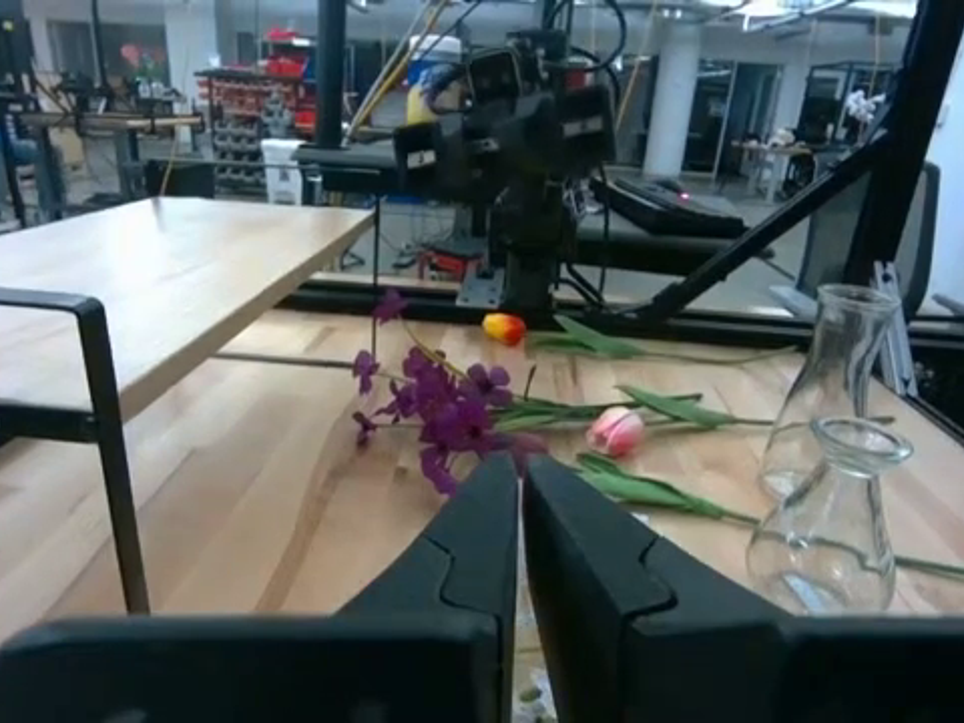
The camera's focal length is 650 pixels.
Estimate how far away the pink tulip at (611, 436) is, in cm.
50.6
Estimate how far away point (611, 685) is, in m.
0.063
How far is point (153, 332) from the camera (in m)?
0.269
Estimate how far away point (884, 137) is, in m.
0.646
